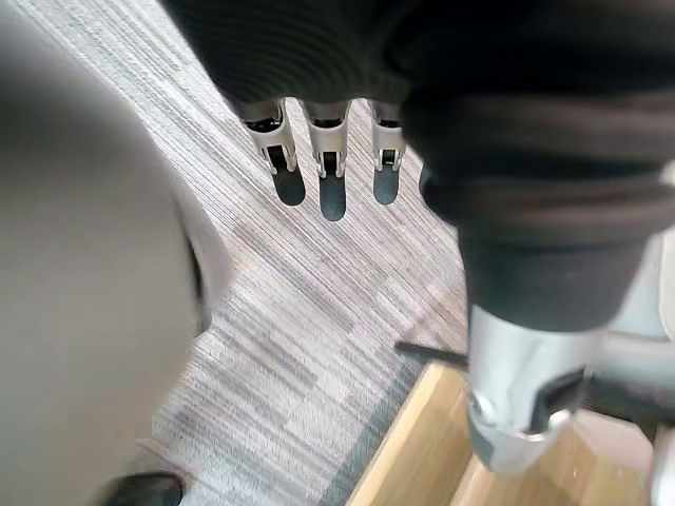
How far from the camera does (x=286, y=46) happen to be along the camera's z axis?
0.211 feet

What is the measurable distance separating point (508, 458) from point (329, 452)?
581mm

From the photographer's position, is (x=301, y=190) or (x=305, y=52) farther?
(x=301, y=190)

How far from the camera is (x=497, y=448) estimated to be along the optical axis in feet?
0.26

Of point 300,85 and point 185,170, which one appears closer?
point 300,85

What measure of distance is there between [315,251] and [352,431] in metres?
0.35

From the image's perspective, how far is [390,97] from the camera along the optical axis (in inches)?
2.72

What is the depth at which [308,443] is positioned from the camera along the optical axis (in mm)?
560

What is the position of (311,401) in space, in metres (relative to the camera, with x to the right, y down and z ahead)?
(-0.064, 0.251, 0.571)

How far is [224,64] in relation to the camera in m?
0.07

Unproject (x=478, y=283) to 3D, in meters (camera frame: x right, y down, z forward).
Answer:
(0.026, 0.004, 0.062)

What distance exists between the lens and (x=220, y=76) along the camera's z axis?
0.255 feet

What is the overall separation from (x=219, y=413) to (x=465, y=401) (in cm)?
43.3

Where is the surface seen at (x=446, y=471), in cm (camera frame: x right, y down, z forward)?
(17.2, 36.3, 54.8)

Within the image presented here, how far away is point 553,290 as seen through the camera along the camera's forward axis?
5.4 cm

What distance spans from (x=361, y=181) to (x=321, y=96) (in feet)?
2.00

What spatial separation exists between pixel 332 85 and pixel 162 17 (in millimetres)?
656

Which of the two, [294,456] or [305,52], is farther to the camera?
[294,456]

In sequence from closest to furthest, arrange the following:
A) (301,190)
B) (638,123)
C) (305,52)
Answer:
(638,123) → (305,52) → (301,190)

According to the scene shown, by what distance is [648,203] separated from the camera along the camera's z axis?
4.7 cm

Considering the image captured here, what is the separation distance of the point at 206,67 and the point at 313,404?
0.58 metres

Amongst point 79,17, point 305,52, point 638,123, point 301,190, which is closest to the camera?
point 638,123

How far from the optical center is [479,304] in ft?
0.21
